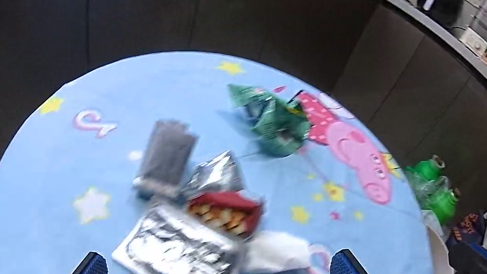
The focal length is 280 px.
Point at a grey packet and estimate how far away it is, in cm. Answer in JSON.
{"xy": [166, 158], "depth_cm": 24.5}
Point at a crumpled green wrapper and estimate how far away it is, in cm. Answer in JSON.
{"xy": [274, 123], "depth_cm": 33.0}
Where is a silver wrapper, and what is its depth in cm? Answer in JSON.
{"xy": [212, 174], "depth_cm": 24.4}
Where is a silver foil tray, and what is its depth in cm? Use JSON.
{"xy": [182, 260], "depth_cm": 21.7}
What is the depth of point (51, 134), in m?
0.279
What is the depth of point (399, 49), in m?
1.112
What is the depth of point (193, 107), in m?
0.362
